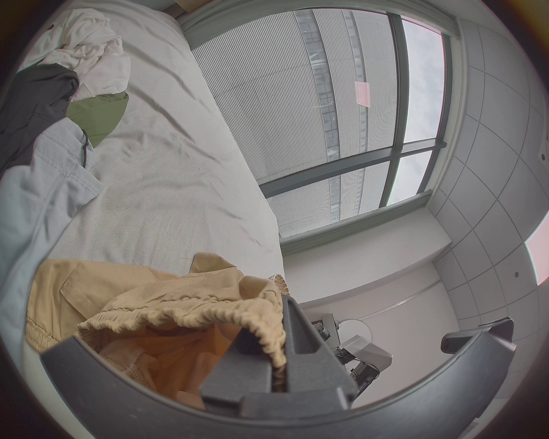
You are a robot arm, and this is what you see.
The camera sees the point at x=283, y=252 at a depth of 212.5 cm.
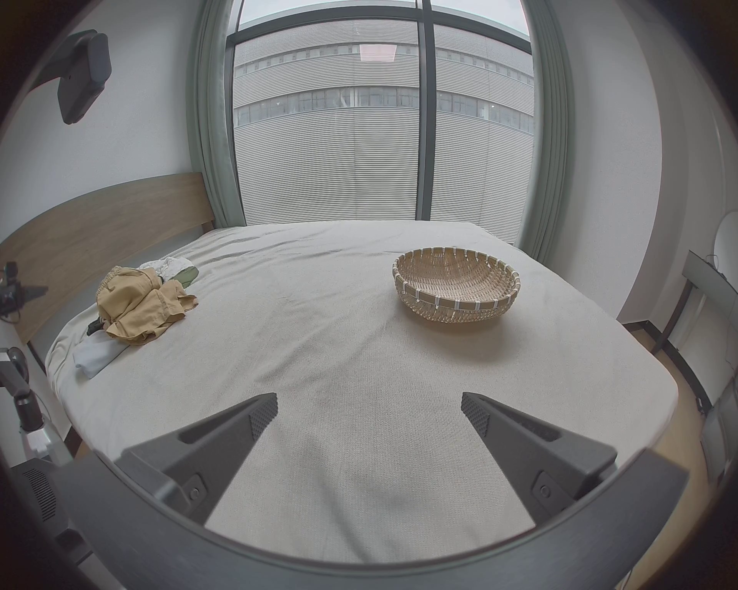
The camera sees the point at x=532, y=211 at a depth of 109.8 cm.
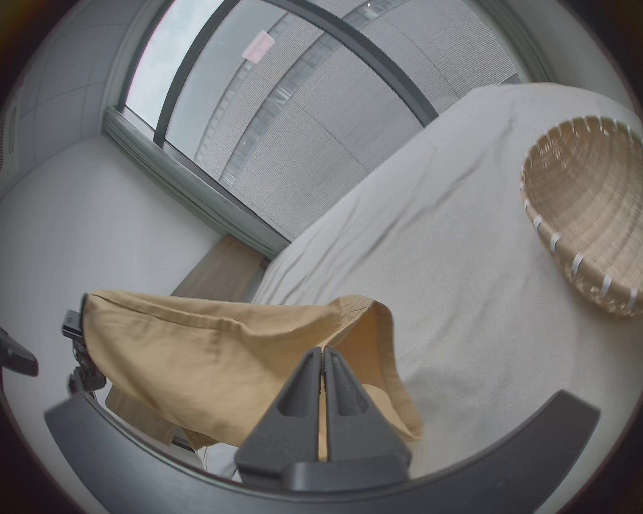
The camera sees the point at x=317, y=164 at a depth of 110.2 cm.
